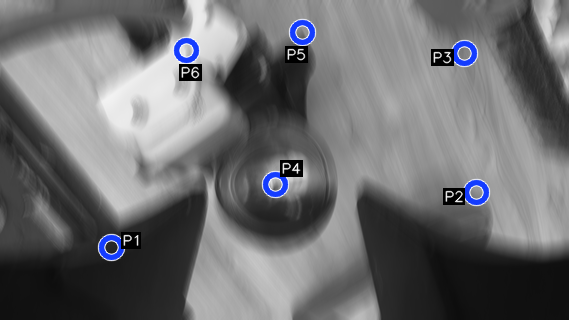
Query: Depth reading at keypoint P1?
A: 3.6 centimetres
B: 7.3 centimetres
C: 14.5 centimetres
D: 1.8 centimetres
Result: B
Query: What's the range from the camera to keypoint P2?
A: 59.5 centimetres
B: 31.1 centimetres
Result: B
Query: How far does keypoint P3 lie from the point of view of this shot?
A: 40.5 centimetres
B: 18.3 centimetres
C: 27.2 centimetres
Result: C
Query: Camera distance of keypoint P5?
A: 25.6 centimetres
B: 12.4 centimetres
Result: A
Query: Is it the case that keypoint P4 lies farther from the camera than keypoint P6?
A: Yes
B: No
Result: A
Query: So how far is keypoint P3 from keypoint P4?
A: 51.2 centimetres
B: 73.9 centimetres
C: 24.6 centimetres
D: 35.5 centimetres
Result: C
